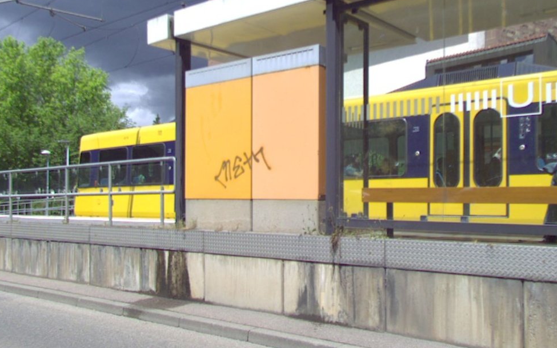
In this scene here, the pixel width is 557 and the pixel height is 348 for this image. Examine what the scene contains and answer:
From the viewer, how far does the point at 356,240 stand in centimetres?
541

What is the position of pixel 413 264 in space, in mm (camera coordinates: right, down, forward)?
(1185, 778, 5034)

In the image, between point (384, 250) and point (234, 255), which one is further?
point (234, 255)

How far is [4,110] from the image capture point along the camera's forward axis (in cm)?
3696

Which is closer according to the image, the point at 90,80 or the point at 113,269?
the point at 113,269

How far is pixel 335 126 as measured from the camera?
5.73 meters

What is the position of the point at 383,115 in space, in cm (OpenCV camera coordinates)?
(100, -54, 548)

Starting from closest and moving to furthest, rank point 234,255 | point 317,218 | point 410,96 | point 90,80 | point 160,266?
1. point 410,96
2. point 317,218
3. point 234,255
4. point 160,266
5. point 90,80

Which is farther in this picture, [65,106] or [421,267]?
[65,106]

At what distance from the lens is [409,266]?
5025 millimetres

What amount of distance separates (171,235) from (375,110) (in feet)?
9.96

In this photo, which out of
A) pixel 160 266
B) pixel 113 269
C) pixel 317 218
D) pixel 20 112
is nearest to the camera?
pixel 317 218

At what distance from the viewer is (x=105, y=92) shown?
44060 millimetres

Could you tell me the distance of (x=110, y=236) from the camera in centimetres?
783

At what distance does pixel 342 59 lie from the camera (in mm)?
5893

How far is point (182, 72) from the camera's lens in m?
7.02

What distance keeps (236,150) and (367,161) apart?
57.7 inches

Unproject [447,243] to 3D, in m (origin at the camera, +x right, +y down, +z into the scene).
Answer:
(1.43, 0.57, 4.85)

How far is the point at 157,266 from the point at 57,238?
255cm

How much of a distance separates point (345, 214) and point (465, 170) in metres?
8.07

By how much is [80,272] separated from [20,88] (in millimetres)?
33661

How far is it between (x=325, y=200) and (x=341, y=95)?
1.06m

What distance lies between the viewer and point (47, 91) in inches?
1509
